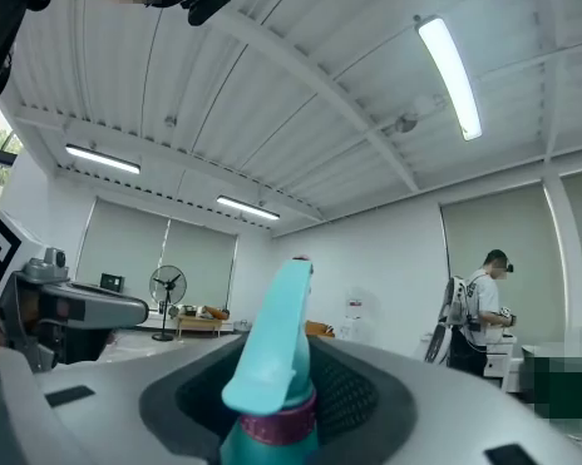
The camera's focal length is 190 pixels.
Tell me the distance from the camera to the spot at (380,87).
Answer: 4 feet.
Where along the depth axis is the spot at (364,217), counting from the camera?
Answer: 11 feet.
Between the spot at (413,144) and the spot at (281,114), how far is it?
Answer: 5 feet.
